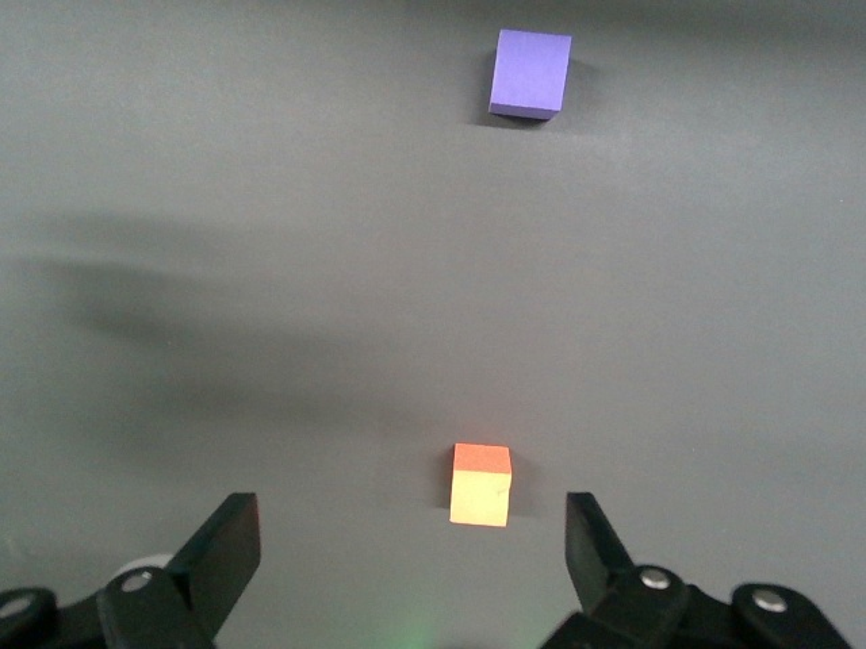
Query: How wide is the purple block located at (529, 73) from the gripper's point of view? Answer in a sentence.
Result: For the purple block located at (529, 73), the width is 0.065 m.
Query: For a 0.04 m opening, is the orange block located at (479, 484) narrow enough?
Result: no
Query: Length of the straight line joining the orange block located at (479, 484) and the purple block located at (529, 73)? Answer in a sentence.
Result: The actual distance between the orange block located at (479, 484) and the purple block located at (529, 73) is close to 0.397 m.
